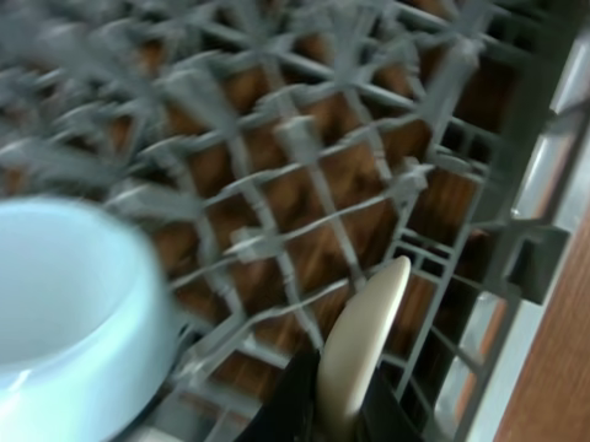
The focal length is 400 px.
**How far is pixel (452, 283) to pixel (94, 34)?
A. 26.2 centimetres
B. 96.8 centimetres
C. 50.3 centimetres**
A. 26.2 centimetres

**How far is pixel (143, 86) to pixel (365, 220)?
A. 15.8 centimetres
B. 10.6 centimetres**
A. 15.8 centimetres

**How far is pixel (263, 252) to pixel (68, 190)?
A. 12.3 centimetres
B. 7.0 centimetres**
A. 12.3 centimetres

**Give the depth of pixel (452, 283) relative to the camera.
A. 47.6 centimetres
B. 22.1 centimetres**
B. 22.1 centimetres

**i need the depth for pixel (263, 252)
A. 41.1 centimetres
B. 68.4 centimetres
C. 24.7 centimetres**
C. 24.7 centimetres

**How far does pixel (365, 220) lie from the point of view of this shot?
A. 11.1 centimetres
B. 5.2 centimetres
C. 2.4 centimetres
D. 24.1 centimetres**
D. 24.1 centimetres

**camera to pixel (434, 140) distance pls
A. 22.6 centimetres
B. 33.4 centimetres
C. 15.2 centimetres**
A. 22.6 centimetres

